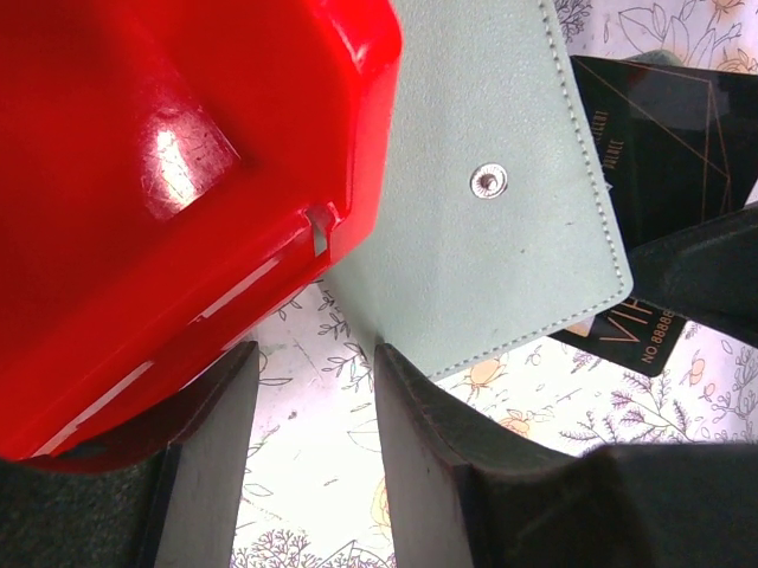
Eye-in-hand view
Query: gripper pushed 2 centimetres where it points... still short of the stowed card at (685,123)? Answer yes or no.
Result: yes
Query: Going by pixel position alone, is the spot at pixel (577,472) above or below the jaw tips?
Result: below
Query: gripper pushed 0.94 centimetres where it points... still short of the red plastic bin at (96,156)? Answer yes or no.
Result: yes
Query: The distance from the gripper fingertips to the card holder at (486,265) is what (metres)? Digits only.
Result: 0.054
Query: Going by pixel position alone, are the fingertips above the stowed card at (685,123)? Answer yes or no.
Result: no
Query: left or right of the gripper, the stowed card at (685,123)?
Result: right
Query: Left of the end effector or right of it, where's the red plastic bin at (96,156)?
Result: left
